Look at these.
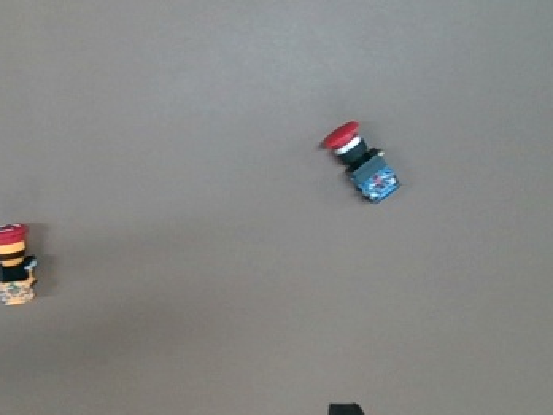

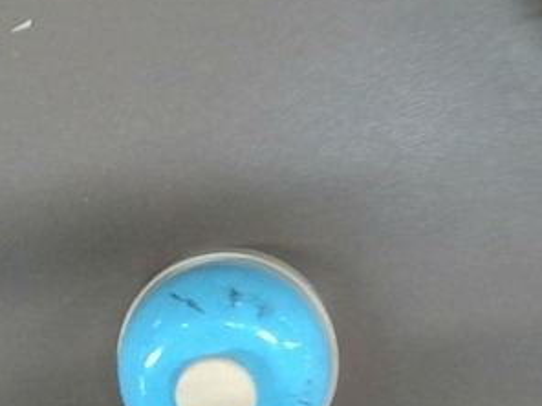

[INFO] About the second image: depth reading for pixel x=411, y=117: 208 millimetres.
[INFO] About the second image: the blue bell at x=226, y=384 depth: 172 millimetres.
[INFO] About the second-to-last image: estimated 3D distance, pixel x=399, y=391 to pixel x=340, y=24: 383 millimetres.
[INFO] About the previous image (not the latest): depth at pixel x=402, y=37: 626 millimetres.
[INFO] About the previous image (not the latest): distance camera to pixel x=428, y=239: 655 millimetres.
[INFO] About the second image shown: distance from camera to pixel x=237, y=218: 210 millimetres.
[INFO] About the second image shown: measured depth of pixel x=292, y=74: 208 millimetres.
